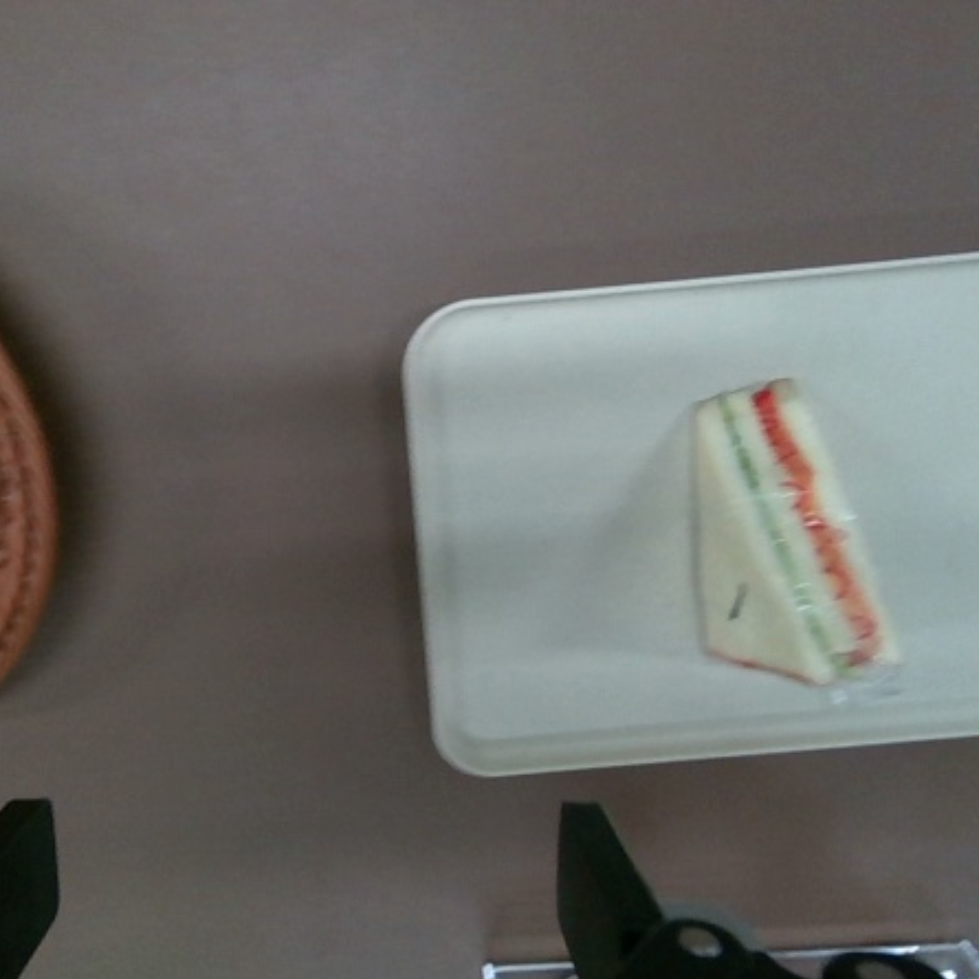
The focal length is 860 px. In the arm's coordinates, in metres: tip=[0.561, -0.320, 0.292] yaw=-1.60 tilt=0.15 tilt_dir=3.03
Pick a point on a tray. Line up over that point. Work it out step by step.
Tray: at (548, 551)
Spot straight below the gripper: (356, 465)
Offset right in the image ≈ 0.100 m
Offset up in the image ≈ -0.048 m
Image right, in the arm's axes = (cos(yaw), sin(yaw)) = (cos(-1.60), sin(-1.60)) = (-0.029, -1.000)
Image up, in the arm's axes = (-sin(yaw), cos(yaw)) = (1.000, -0.029)
Move = offset right × image right + offset up × image up = 0.100 × (-0.029, -1.000) + (-0.048) × (1.000, -0.029) = (-0.051, -0.099) m
Goal = tip + move = (0.561, -0.320) + (-0.051, -0.099) = (0.510, -0.419) m
Distance to move = √((-0.051)² + (-0.099)²) = 0.111 m
Lined up before the move (within 0.02 m)? 0.111 ≥ 0.02, so no
